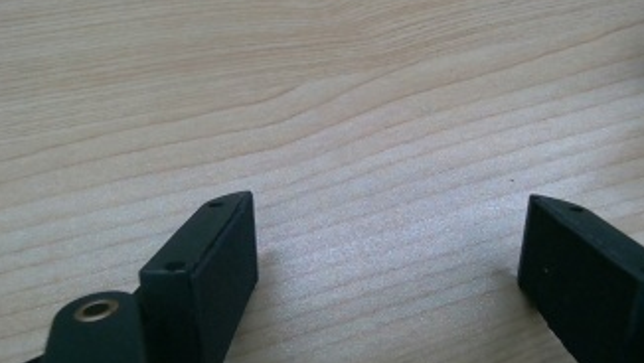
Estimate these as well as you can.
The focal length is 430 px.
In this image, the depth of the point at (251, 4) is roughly 16.5 cm.
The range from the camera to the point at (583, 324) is 6.9 cm.
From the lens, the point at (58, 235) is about 11.9 cm away.
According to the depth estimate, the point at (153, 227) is 11.9 cm from the camera.
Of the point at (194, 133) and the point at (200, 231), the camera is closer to the point at (200, 231).
